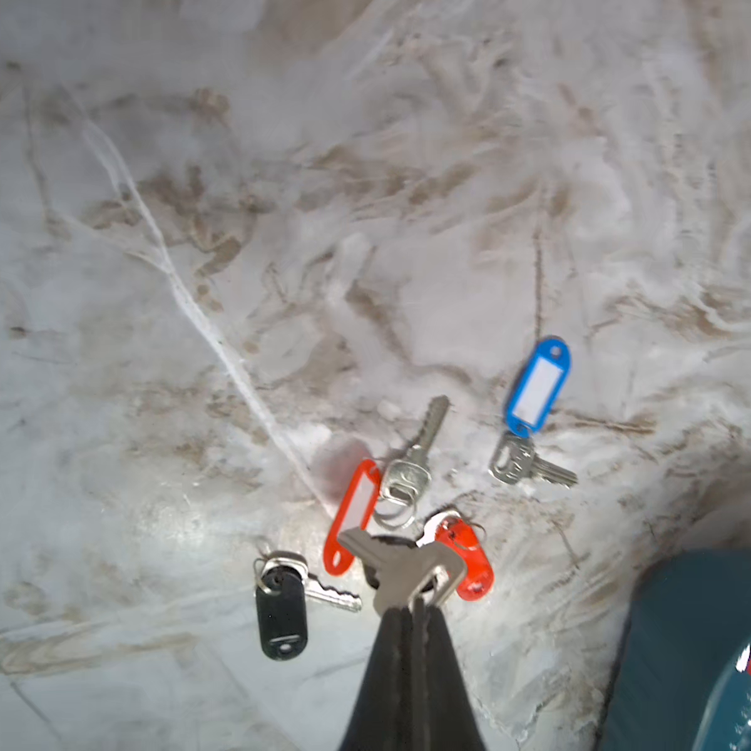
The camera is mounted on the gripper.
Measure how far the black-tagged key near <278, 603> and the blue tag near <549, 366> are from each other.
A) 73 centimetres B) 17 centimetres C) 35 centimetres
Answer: B
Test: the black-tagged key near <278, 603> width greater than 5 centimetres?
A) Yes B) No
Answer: B
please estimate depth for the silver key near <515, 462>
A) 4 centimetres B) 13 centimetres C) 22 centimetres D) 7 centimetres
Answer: C
